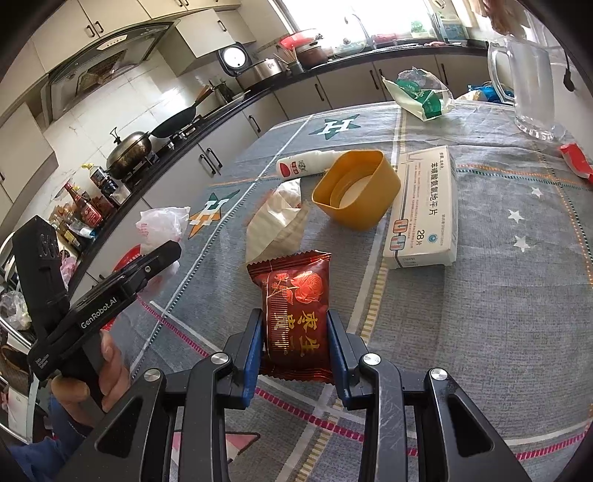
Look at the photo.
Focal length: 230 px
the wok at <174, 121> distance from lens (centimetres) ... 101.2
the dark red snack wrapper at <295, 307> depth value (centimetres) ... 10.9
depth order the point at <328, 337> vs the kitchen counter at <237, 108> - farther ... kitchen counter at <237, 108>
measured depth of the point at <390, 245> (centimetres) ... 14.9
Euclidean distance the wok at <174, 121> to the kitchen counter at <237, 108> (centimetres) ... 38.3
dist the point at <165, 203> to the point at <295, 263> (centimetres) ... 97.6
